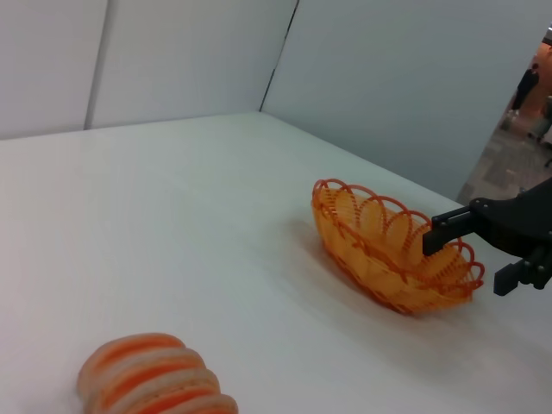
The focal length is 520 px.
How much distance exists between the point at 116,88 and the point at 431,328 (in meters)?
0.40

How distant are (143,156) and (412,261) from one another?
0.29 metres

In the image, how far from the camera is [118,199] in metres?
0.45

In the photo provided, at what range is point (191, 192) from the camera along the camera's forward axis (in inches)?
20.10

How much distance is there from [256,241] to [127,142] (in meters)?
0.20

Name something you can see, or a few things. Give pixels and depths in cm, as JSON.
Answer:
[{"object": "bread", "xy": [155, 374], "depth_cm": 23.2}]

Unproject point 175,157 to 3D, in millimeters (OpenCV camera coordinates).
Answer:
(-104, -57, 577)

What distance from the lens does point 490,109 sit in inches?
31.21

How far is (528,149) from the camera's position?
4.60 metres

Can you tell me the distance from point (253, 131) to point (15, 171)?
15.82 inches

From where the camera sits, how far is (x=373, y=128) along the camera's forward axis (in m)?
0.86

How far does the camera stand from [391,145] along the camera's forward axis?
85.4 cm

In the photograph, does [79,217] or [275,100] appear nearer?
[79,217]

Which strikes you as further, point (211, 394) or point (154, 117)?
point (154, 117)

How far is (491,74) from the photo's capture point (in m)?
0.78

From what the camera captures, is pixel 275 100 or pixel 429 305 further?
pixel 275 100

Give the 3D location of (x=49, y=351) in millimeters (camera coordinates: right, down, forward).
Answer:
(-114, 73, 274)

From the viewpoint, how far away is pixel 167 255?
39.3 cm
